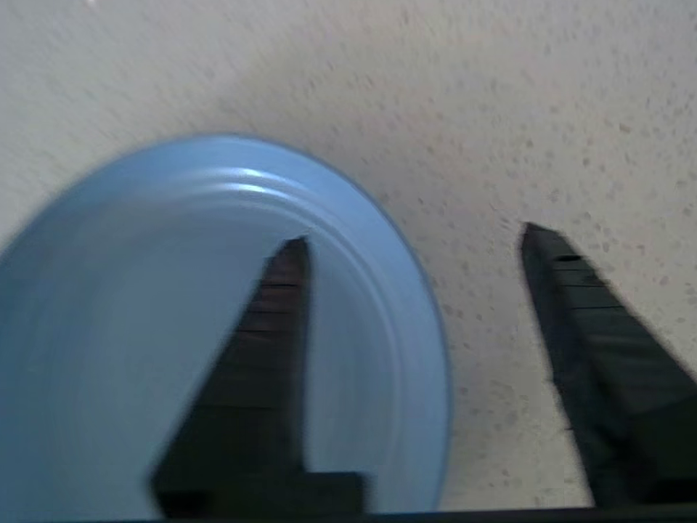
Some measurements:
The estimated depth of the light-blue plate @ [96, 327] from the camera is 20.7 centimeters.
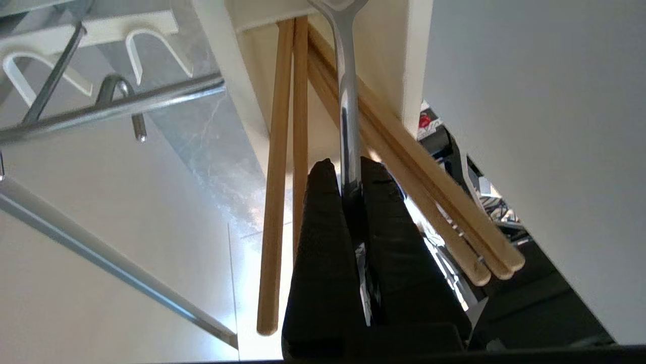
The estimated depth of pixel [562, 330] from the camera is 34.9 centimeters.
